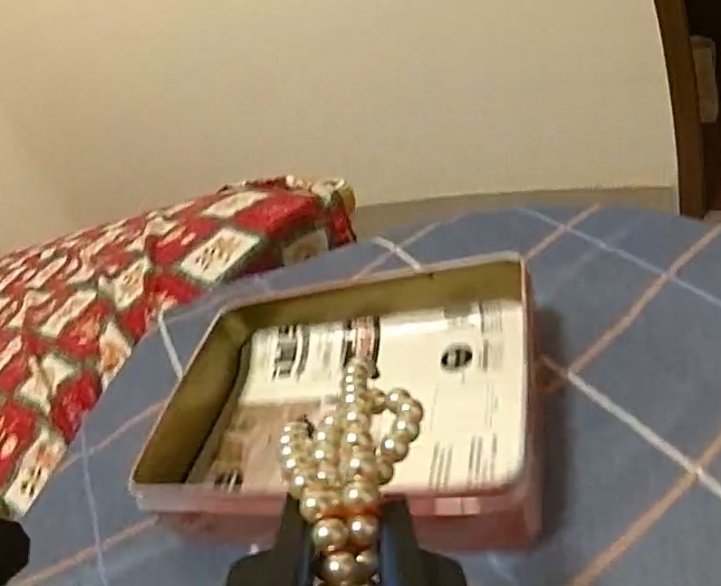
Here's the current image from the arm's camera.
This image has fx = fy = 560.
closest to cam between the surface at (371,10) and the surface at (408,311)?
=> the surface at (408,311)
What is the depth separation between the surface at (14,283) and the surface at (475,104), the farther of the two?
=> approx. 0.472 m
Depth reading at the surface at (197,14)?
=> approx. 1.441 m
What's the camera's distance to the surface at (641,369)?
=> approx. 0.255 m
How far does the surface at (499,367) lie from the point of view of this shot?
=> approx. 0.292 m
